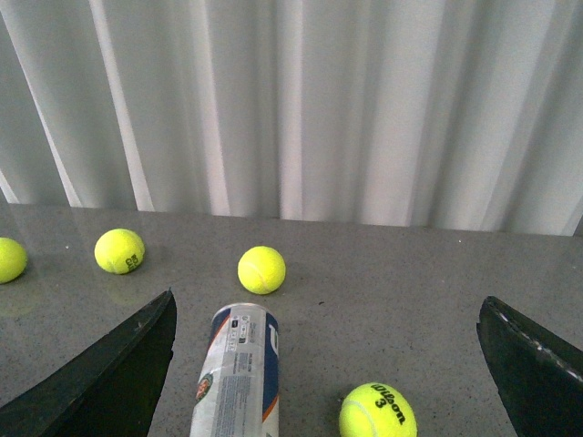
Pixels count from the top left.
Fingertips to the can at (x=238, y=391), what's the distance (inches)? No need to be exact. Reply in plain English.
Answer: 10 in away.
